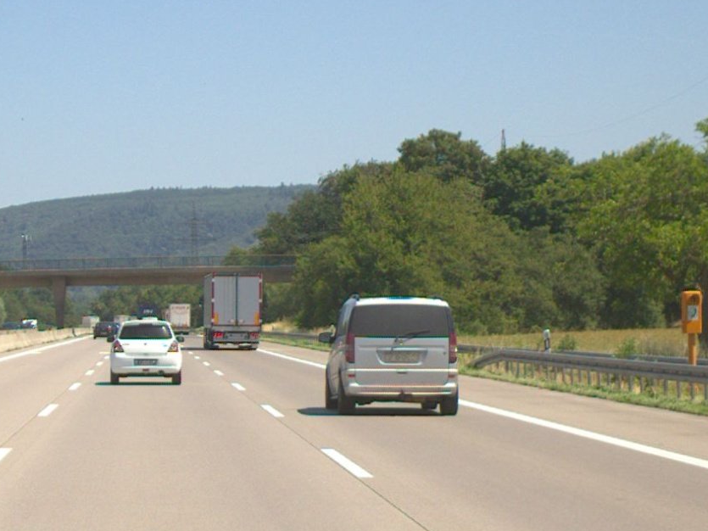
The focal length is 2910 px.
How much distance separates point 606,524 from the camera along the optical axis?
21217mm

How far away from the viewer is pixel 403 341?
44.9 metres

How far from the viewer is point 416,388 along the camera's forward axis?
4484cm

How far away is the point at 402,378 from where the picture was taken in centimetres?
4488

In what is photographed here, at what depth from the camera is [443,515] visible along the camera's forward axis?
73.0 feet

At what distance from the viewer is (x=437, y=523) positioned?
70.3 feet

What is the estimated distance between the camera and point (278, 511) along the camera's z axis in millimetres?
22713
